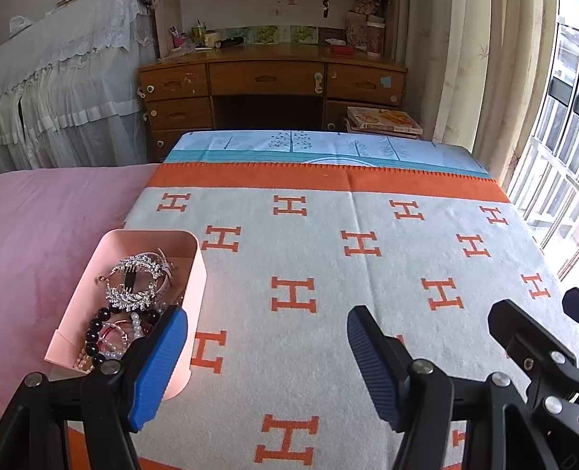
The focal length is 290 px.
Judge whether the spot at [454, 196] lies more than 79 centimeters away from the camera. No.
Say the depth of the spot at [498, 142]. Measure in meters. It's roughly 0.500 meters from the lens.
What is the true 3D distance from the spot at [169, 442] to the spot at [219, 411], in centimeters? My estimate is 5.4 centimeters.
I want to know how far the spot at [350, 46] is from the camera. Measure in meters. 1.269 meters.
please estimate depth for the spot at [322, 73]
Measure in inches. It's about 40.9 inches away.
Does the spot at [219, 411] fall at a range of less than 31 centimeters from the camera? Yes.
